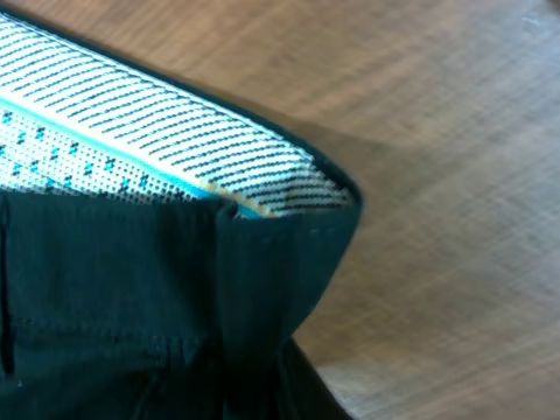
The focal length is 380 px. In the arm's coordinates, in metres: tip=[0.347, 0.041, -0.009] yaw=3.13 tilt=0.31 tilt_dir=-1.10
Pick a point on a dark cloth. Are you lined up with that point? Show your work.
Dark cloth: at (85, 308)
Going straight down, the gripper lands at: (256, 344)
Error right in the image ~ -0.046 m
Error up in the image ~ 0.006 m
Image right, in the arm's axes = (cos(yaw), sin(yaw)) = (cos(3.13), sin(3.13)) = (-1.000, 0.012)
Image up, in the arm's axes = (-sin(yaw), cos(yaw)) = (-0.012, -1.000)
Move = error right * image right + error up * image up = -0.046 * (-1.000, 0.012) + 0.006 * (-0.012, -1.000) = (0.046, -0.007) m
Target = tip + move = (0.347, 0.041) + (0.046, -0.007) = (0.393, 0.034) m
Length of the move = sqrt(0.046**2 + (-0.007)**2) = 0.047 m
Lined up (within 0.02 m)? 0.047 >= 0.02, so no
